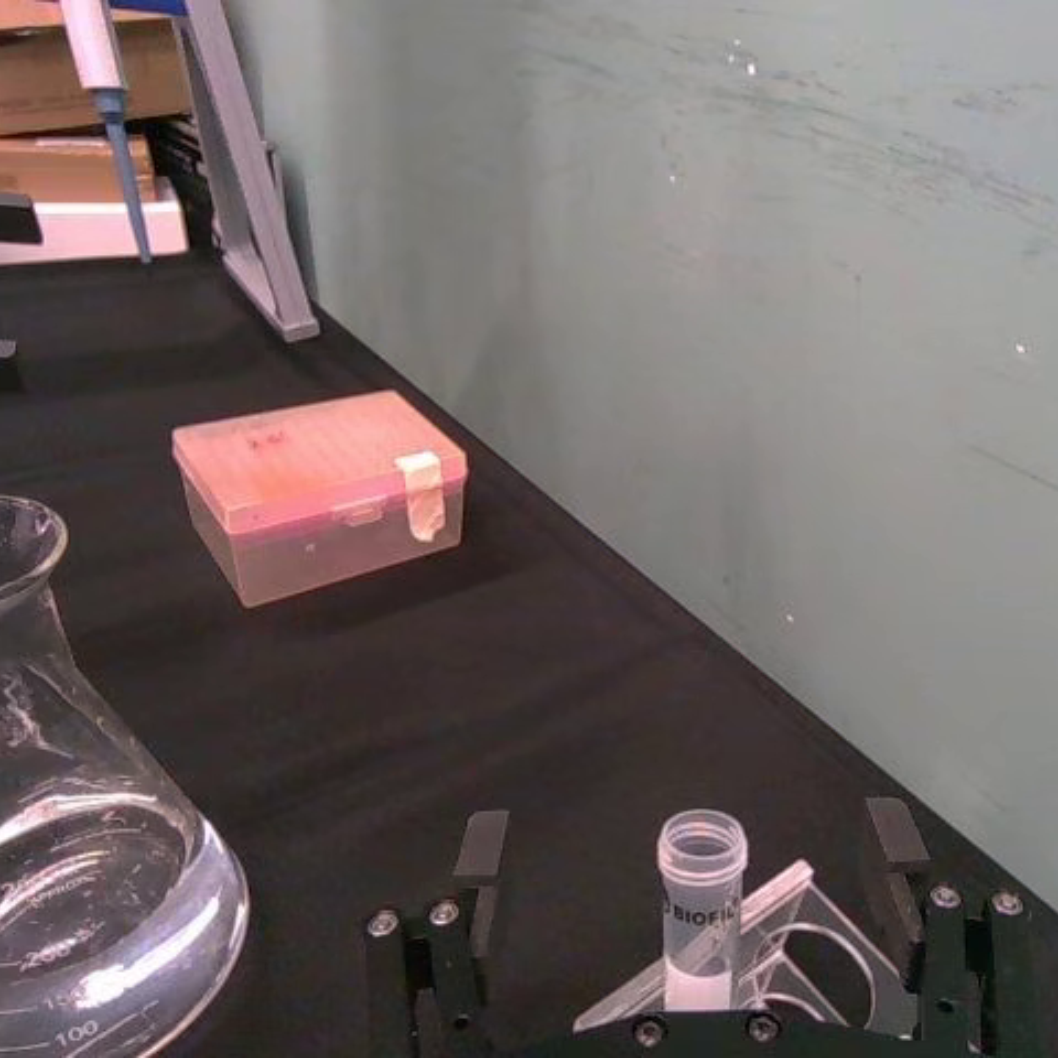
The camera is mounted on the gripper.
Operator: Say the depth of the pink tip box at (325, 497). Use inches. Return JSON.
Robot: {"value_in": 15.1}
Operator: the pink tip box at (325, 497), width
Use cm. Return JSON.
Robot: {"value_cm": 13.3}
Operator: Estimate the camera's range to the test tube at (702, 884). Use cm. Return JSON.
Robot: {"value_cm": 17.2}
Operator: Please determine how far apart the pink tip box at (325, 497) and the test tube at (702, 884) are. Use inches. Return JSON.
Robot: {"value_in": 10.9}
